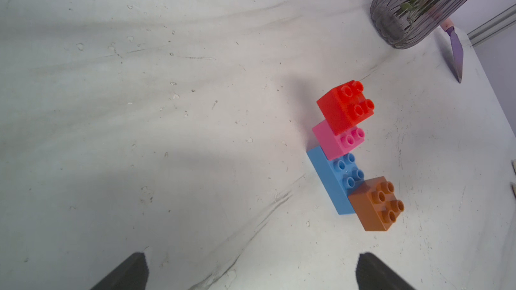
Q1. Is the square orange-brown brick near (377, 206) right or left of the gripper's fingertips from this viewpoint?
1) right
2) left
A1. 1

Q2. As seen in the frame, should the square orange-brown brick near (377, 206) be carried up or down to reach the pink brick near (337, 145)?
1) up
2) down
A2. 1

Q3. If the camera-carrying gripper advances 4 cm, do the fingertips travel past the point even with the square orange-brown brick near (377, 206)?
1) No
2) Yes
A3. 1

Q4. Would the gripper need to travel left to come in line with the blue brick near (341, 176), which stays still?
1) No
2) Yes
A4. 1

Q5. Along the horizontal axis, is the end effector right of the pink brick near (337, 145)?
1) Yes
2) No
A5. 2

